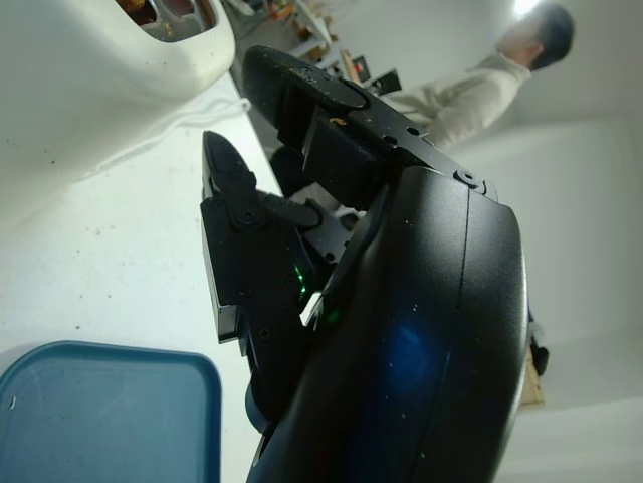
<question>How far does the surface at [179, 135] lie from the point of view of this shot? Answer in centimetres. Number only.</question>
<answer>35.6</answer>
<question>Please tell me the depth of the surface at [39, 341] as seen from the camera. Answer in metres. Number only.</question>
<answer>0.174</answer>
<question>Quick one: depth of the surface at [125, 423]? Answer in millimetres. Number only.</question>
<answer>197</answer>
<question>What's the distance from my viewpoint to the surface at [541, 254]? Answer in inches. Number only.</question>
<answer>117.8</answer>
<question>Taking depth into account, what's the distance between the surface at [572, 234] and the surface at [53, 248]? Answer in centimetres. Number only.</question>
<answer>380.5</answer>
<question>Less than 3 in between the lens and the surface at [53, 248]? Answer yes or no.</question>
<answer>no</answer>
